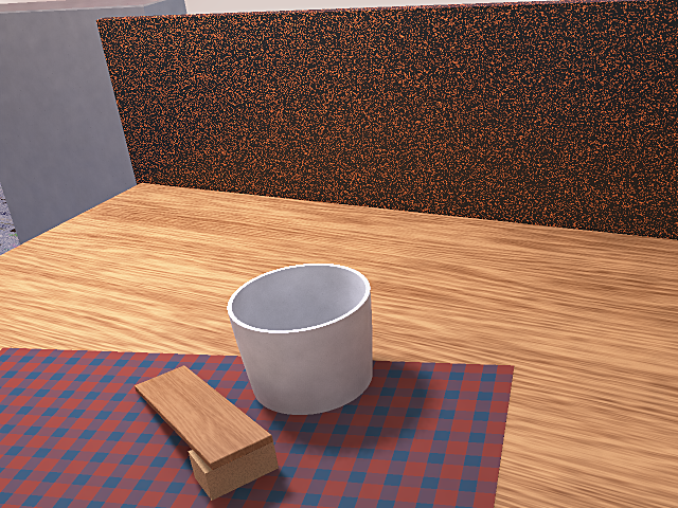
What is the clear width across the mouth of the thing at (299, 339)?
12.7 cm

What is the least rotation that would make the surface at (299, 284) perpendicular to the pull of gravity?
86 degrees

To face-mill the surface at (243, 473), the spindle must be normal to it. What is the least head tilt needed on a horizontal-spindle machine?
0 degrees

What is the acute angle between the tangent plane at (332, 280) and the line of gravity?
4 degrees

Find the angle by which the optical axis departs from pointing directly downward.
65 degrees

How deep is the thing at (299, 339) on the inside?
9.0 cm

